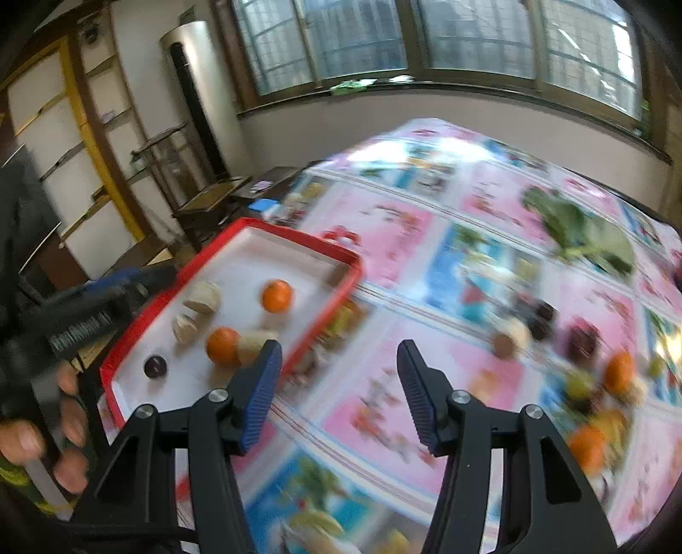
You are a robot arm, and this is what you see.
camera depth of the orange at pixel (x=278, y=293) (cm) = 24
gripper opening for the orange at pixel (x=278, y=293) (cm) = 3
